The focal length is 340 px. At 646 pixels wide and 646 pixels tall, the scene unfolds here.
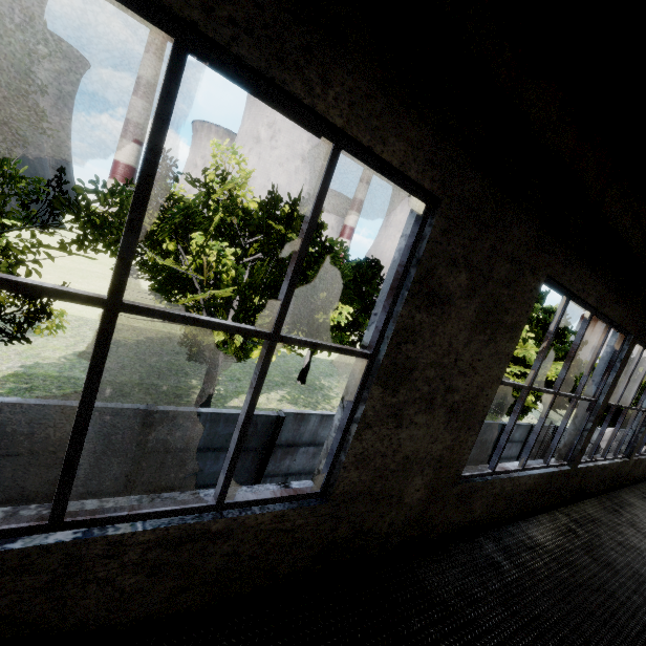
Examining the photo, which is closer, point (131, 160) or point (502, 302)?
point (502, 302)

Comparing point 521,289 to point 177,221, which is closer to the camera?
point 521,289

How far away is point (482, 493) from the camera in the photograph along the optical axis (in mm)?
4457

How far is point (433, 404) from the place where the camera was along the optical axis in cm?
326

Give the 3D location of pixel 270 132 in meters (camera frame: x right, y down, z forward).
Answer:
(-10.68, -38.65, 68.20)

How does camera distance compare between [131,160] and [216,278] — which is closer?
[216,278]

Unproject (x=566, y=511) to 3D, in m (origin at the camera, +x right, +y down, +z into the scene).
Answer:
(4.77, 3.68, 6.52)

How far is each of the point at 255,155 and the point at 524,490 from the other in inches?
2963

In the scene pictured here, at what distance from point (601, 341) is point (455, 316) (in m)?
4.07

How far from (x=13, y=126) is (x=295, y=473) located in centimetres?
1103

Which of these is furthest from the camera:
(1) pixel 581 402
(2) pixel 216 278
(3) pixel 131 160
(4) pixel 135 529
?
(3) pixel 131 160

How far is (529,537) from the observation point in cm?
515

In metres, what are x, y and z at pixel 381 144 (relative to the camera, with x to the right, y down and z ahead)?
(0.37, -1.13, 2.12)

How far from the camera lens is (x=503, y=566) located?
428 centimetres

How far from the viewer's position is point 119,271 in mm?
1654

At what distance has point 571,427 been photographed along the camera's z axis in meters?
6.29

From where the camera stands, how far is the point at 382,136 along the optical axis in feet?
6.94

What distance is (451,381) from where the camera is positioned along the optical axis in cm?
331

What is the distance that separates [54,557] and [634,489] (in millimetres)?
13256

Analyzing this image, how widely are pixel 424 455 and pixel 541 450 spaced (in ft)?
63.1

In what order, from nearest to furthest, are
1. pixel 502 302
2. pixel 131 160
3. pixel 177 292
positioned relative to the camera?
pixel 502 302 → pixel 177 292 → pixel 131 160

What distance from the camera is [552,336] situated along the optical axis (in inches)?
171

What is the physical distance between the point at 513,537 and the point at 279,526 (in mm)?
4290
